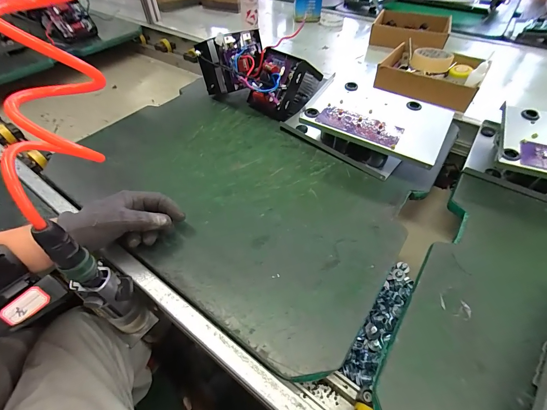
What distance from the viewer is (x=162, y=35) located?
1034mm

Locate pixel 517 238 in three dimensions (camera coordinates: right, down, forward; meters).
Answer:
(0.339, 0.046, 0.380)

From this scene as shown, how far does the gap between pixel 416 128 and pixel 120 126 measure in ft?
1.896

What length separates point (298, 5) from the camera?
103.2 centimetres

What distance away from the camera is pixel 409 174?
0.470 m

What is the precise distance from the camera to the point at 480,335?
0.977 ft

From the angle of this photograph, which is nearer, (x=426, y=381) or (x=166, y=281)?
(x=426, y=381)

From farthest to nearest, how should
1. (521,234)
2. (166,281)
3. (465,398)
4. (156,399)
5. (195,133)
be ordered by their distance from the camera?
(156,399) → (195,133) → (521,234) → (166,281) → (465,398)

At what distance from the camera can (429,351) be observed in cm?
28.8

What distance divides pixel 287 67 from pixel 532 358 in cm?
56.4

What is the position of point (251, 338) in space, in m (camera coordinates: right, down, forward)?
(-0.024, 0.145, 0.297)

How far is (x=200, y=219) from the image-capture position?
0.401m

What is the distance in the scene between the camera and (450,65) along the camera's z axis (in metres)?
0.684

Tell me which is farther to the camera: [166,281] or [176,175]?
[176,175]

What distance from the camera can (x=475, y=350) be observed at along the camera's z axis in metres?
0.289

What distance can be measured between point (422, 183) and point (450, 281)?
176mm

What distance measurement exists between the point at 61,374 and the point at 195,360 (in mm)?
528

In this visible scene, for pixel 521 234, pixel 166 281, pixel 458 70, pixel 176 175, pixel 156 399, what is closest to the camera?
pixel 166 281

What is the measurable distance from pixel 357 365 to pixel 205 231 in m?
0.259

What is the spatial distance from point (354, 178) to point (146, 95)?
812 mm

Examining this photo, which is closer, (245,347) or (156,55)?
(245,347)

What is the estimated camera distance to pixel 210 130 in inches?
21.92

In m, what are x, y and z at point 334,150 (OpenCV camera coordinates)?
(0.110, -0.098, 0.494)
